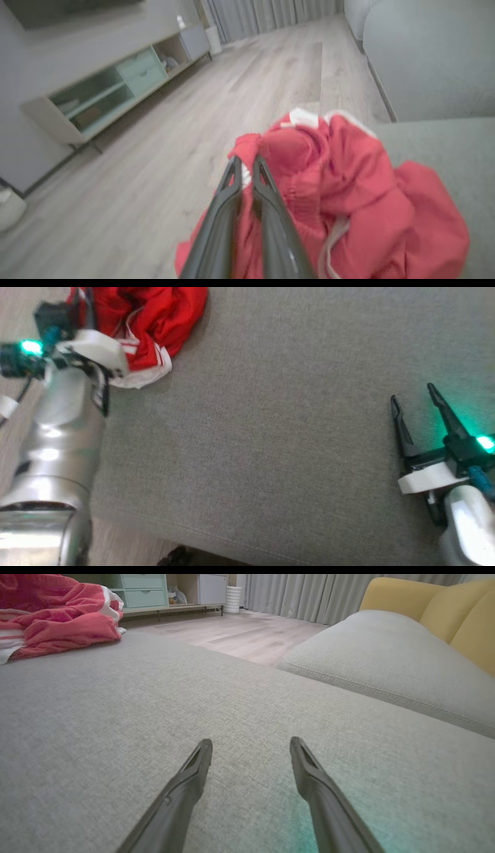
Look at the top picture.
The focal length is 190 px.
Q1. Which is closest to the camera between the garment near [347, 186] and the low cabinet near [116, 84]?
a. the low cabinet
b. the garment
A1. b.

Q2. Which is closest to the camera between point [107, 148] and point [112, 173]?
a. point [112, 173]
b. point [107, 148]
A2. a.

Q3. Which is closest to the camera between point [107, 224] and point [410, 87]?
a. point [107, 224]
b. point [410, 87]
A3. b.

Q4. Which is closest to the camera between point [223, 11] and point [60, 153]?
a. point [223, 11]
b. point [60, 153]
A4. b.

